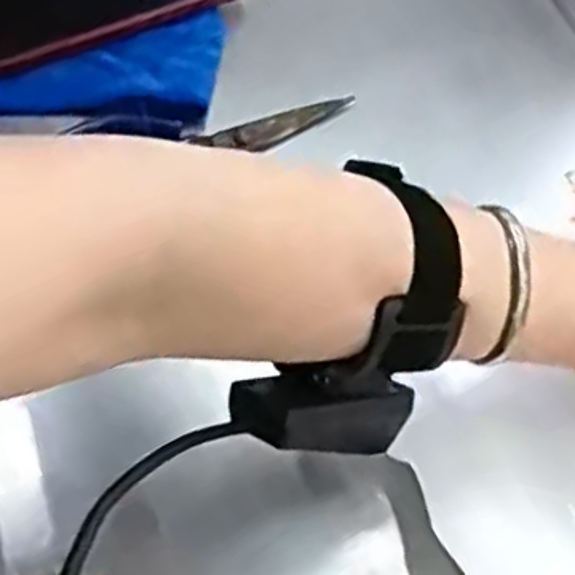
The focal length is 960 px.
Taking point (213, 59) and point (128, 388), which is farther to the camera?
point (213, 59)

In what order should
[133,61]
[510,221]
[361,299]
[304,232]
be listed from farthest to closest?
[133,61] > [510,221] > [361,299] > [304,232]

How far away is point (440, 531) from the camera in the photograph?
0.389 metres

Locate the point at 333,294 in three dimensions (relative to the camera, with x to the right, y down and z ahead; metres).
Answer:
(0.014, 0.002, 0.302)

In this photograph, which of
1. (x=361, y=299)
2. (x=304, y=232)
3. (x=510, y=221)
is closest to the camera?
(x=304, y=232)

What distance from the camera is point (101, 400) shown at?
16.98 inches

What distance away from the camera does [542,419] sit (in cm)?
41.9

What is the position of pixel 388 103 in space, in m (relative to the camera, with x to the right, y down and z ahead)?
(0.063, -0.114, 0.589)

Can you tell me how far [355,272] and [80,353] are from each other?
0.291ft

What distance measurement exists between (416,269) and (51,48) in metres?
0.298

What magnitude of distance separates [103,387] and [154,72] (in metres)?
0.198

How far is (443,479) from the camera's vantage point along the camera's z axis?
40.0 cm

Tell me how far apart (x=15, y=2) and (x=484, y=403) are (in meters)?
0.342

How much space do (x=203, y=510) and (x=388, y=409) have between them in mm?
113

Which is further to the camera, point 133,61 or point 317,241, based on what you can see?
point 133,61

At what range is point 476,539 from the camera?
1.277 feet

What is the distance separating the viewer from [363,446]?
374 mm

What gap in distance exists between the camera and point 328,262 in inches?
11.52

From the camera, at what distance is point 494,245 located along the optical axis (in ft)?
1.123

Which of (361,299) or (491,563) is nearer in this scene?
(361,299)

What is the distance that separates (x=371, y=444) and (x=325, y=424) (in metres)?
0.036

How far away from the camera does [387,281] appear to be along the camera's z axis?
0.313 meters

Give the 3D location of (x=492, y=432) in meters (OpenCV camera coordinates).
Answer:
(0.087, 0.061, 0.415)
